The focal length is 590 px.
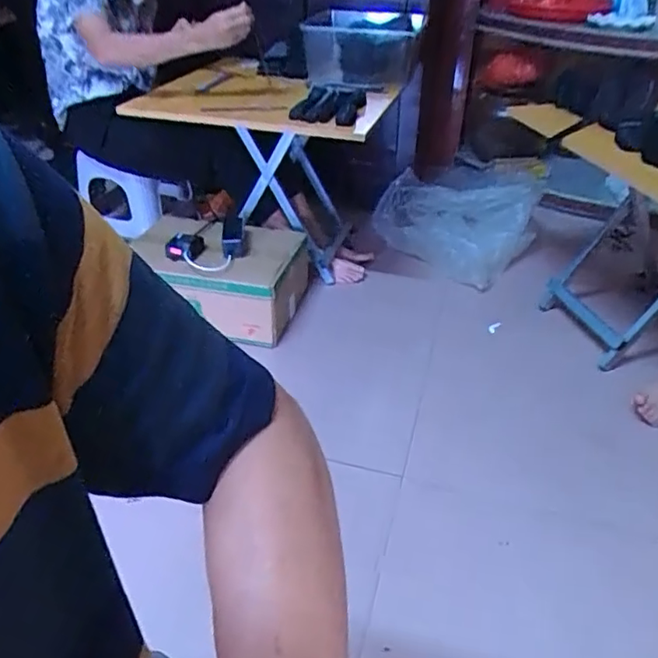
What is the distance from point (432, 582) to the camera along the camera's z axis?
43.79 inches

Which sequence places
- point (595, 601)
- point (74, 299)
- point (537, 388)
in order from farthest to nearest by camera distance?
1. point (537, 388)
2. point (595, 601)
3. point (74, 299)

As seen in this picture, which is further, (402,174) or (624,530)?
(402,174)

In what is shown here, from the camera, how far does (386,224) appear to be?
1.714 m

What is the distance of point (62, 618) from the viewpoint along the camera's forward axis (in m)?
0.284

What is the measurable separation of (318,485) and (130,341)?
0.133 meters

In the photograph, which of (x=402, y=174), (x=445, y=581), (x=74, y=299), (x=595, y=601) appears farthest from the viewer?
(x=402, y=174)

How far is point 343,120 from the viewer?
49.56 inches

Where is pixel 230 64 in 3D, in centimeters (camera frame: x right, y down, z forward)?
(-24.9, -66.9, 148.7)

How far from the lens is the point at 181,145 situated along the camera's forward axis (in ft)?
4.897

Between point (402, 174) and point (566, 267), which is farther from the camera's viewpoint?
point (402, 174)

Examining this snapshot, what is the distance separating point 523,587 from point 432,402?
0.687m

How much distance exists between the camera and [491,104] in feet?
6.513

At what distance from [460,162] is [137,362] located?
2.085 meters

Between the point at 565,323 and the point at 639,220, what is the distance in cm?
68.9

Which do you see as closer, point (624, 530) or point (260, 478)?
point (260, 478)

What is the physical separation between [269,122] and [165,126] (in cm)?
37.2

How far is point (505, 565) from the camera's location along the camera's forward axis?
3.554 feet

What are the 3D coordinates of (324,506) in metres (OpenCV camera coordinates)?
(-0.002, 0.101, 0.332)

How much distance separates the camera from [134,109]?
4.282 ft

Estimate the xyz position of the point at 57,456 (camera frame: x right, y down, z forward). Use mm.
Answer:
(-120, 56, 259)

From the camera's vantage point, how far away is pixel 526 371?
1.485 m

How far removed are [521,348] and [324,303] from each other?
57.8 centimetres
